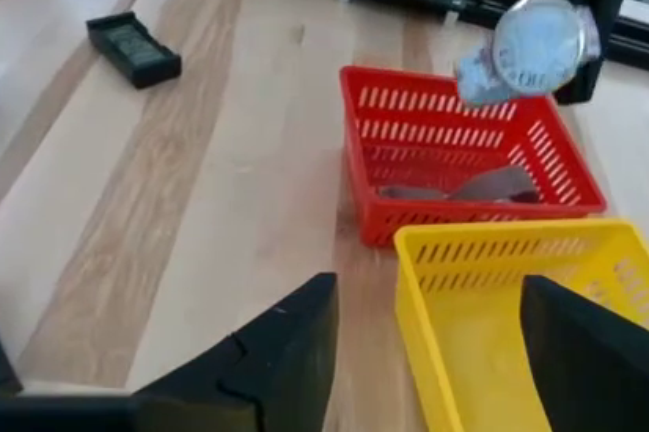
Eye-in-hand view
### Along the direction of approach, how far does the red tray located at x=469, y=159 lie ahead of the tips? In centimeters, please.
About 27.8cm

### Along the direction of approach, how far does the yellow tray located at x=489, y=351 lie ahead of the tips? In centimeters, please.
About 14.3cm

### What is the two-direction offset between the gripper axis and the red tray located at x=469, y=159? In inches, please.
Right by 2.1in and down by 1.8in

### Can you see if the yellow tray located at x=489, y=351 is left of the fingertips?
No

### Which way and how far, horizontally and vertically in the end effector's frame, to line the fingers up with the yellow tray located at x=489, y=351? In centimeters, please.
Right by 4.9cm and down by 11.9cm

